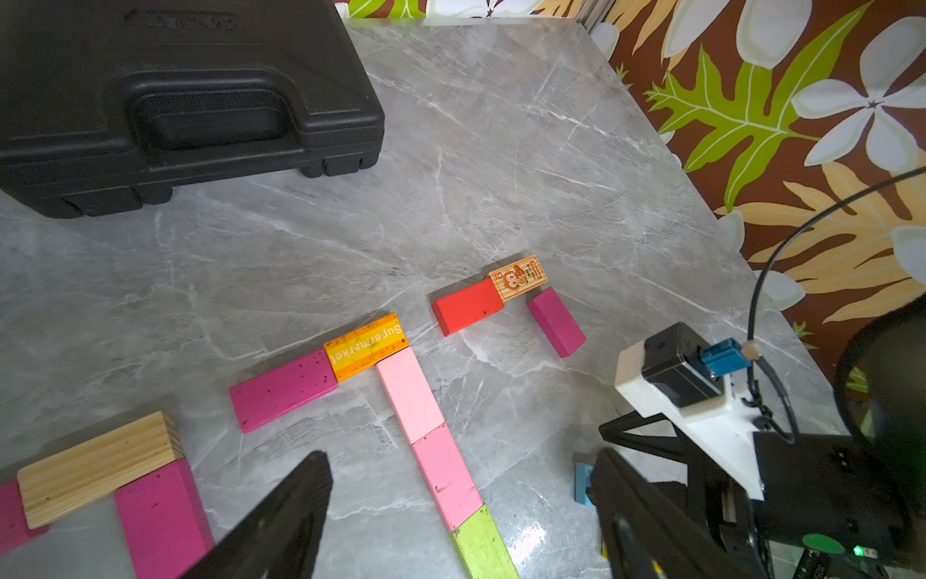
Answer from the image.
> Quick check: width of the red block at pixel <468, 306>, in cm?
2.9 centimetres
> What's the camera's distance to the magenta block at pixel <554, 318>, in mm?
313 millimetres
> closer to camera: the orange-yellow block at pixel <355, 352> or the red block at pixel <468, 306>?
the orange-yellow block
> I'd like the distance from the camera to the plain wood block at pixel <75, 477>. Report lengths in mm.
171 millimetres
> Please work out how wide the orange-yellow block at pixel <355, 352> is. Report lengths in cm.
2.8 centimetres
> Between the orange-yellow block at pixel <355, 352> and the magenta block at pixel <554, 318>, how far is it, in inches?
7.3 inches
